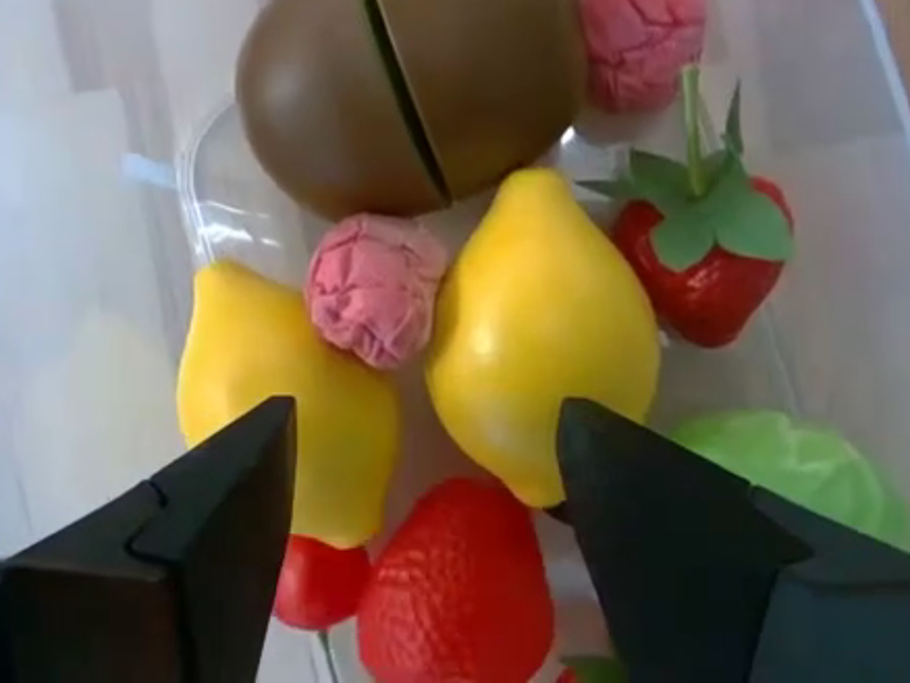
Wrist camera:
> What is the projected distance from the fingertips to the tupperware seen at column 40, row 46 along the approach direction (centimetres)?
9.3
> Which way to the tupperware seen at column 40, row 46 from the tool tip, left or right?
left
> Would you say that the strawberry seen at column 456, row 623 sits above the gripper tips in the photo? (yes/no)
No
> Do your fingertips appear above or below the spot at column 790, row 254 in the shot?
Below
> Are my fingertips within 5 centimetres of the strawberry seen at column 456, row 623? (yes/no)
Yes
